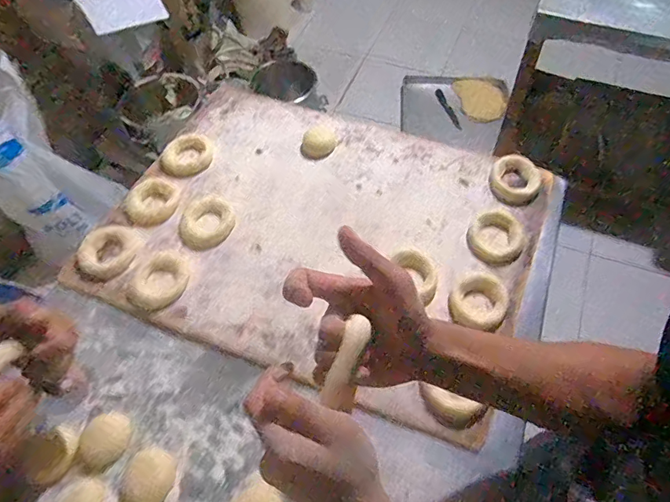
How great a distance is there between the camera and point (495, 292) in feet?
1.911

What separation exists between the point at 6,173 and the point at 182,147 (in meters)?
1.033

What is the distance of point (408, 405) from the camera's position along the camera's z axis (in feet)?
1.739

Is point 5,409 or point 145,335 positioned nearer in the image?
point 5,409

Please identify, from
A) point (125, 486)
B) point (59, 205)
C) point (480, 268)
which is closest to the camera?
point (125, 486)

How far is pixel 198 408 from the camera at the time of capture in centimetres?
56.5

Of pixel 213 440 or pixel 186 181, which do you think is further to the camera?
pixel 186 181

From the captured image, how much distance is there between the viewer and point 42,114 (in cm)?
156.5

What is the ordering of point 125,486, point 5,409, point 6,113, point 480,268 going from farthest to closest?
point 6,113 → point 480,268 → point 125,486 → point 5,409

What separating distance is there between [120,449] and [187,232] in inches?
11.50

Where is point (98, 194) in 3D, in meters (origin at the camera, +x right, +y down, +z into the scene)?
(-0.846, -0.206, 1.724)

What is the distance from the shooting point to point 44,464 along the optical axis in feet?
1.777

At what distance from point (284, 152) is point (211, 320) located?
0.303 meters

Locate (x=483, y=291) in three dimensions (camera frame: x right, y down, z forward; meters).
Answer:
(0.197, 0.054, 0.586)

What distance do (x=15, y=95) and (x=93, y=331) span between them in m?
1.222

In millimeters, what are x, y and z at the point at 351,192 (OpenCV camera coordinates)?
(28, -91, 703)

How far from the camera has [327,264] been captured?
25.54 inches

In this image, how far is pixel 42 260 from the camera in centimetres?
167.7

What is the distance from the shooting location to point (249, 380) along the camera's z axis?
1.885ft

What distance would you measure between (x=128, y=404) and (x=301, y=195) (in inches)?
14.21

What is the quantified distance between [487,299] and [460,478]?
0.217 m

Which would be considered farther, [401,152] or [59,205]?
[59,205]

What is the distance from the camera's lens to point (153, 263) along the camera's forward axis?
0.661m
